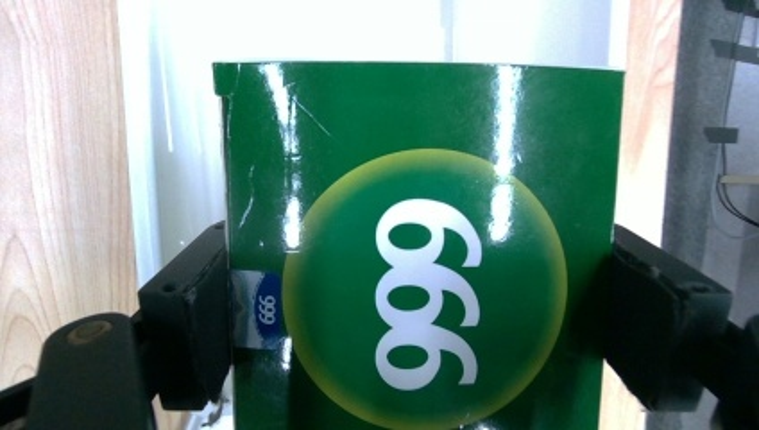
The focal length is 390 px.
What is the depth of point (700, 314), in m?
0.063
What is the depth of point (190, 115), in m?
0.233
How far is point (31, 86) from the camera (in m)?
0.211
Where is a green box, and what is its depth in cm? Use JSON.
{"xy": [423, 174], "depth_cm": 7.3}
